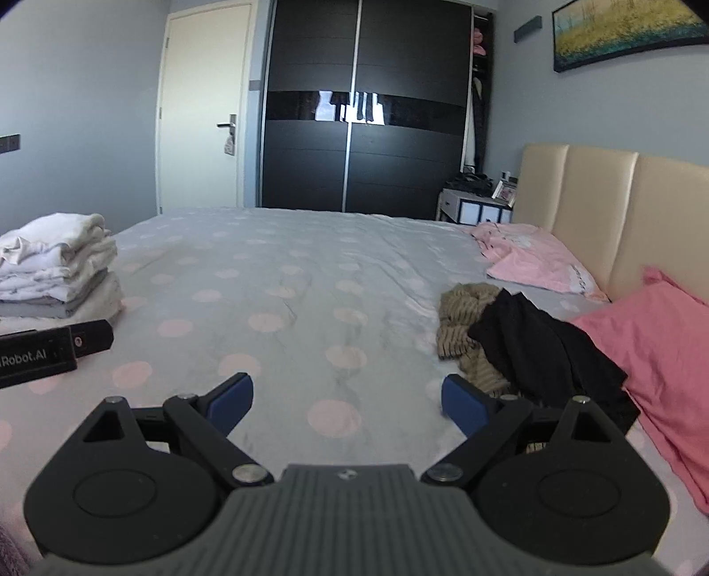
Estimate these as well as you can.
From where the picture was taken, the spot at (528, 151) is about 148 centimeters away.
In this image, the depth of the spot at (374, 210) is roughly 258 centimeters.
The spot at (251, 250) is farther from the camera than the spot at (233, 391) by 94 centimeters.
In this image, the depth of the spot at (87, 330) is roughly 15 centimeters.
